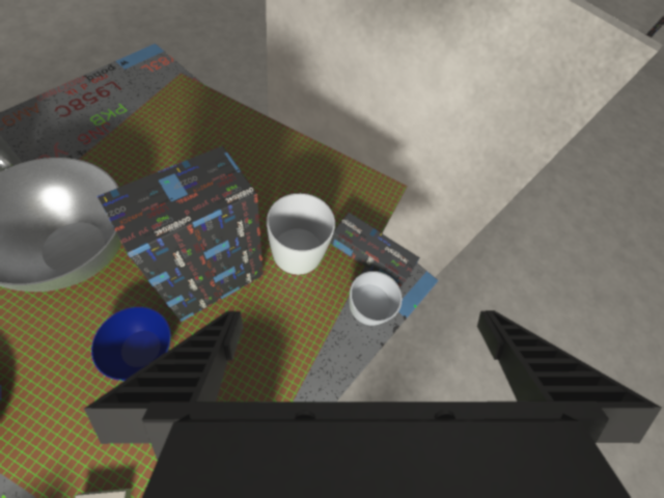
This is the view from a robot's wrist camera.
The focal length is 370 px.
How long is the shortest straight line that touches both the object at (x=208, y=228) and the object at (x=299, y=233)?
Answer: 1.9cm.
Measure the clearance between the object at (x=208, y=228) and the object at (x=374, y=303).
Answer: 11.7cm.
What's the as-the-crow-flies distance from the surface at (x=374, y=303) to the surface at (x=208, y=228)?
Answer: 25.9cm.
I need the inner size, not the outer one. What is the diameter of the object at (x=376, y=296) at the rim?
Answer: 6.5cm.
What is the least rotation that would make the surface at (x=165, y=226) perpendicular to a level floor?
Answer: 90°.
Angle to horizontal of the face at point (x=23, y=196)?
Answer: 62°.
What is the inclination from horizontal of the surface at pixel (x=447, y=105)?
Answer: 90°.
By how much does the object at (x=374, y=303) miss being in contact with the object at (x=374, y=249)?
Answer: 1.0cm.
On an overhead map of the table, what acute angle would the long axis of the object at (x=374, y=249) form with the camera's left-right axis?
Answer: 34°.
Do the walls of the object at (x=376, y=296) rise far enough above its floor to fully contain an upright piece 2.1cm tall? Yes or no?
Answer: Yes.
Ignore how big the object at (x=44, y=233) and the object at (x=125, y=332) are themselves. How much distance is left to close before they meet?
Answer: 5.2cm.
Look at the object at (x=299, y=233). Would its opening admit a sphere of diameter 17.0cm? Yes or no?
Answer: No.
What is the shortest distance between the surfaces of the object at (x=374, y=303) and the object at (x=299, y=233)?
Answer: 5.3cm.
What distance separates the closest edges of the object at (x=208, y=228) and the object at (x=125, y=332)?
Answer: 1.2cm.
